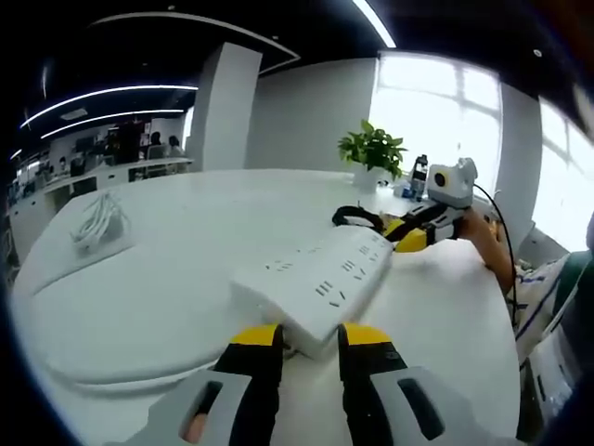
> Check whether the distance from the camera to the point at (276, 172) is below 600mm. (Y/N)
N
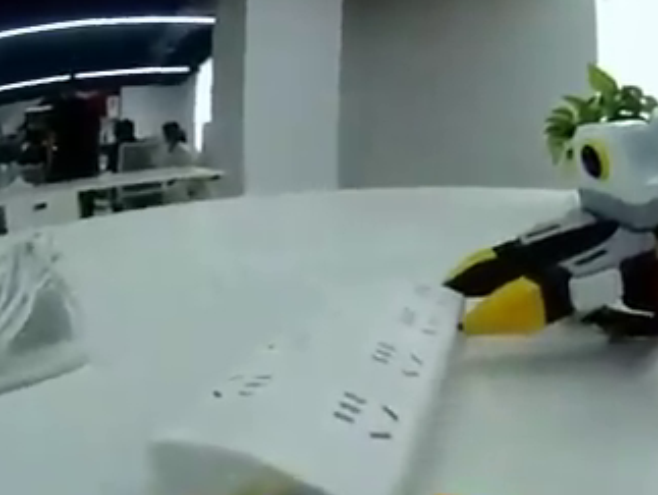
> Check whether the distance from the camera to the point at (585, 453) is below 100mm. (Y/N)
N
